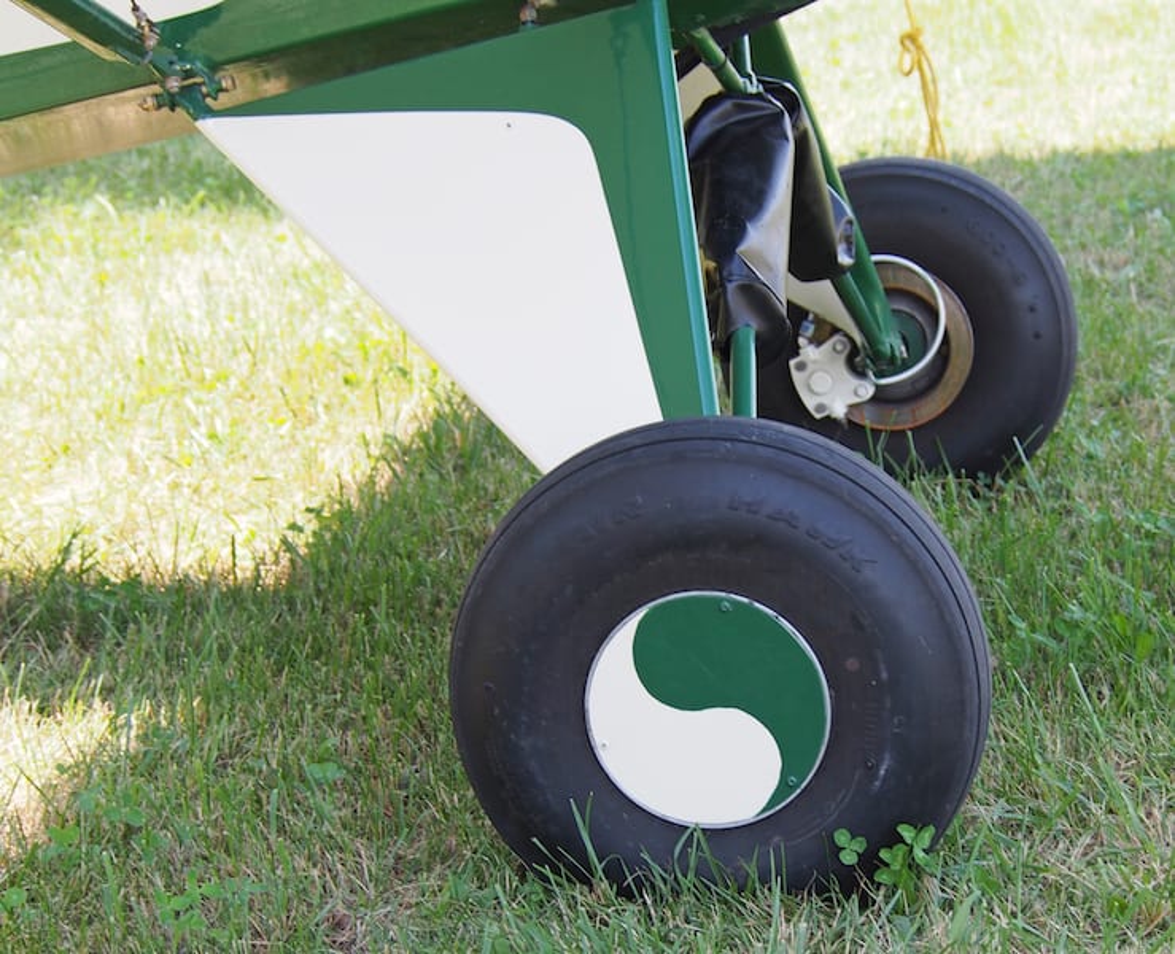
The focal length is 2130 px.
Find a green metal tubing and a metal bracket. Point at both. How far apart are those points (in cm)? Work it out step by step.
Green metal tubing: pixel (864, 271), depth ≈ 257.8 cm
Metal bracket: pixel (829, 377), depth ≈ 271.2 cm
Offset in the image plane ≈ 12.6 cm
Depth offset = 271.2 − 257.8 = 13.4 cm
Total distance = √(offset in the image plane² + depth offset²) = √(12.6² + 13.4²) = 18.4 cm
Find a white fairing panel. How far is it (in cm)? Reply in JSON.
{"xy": [473, 253], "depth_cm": 202.6}
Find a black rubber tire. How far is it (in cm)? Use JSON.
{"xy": [751, 552], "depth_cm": 189.1}
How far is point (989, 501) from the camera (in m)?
2.74
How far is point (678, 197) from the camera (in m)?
1.98
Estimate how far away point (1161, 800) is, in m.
2.09
